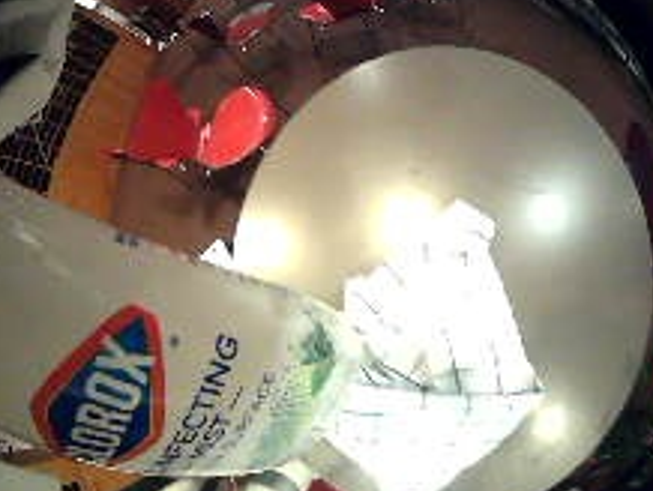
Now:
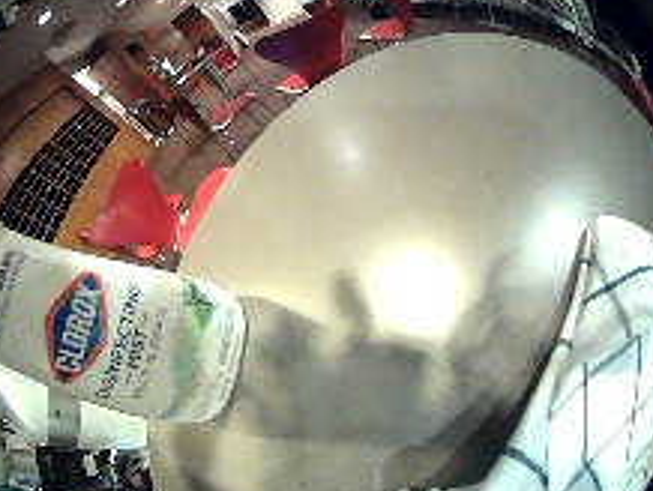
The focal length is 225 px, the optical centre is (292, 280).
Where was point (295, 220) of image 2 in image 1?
[324, 170]
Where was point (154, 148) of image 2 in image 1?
[155, 52]
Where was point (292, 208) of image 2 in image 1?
[323, 163]
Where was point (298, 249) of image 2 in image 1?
[325, 185]
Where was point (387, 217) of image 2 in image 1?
[366, 178]
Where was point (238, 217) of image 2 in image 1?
[292, 160]
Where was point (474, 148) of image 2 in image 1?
[418, 152]
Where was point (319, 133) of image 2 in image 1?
[342, 118]
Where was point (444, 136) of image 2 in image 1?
[406, 141]
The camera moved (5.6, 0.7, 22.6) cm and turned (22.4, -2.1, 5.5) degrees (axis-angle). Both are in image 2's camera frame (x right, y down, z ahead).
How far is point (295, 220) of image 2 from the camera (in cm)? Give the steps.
Same point in image 1: (324, 170)
Lens distortion: too large to triangulate
Depth ≈ 18.2 cm
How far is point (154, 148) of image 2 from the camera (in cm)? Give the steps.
Same point in image 1: (155, 52)
Lens distortion: too large to triangulate
Depth ≈ 339.8 cm
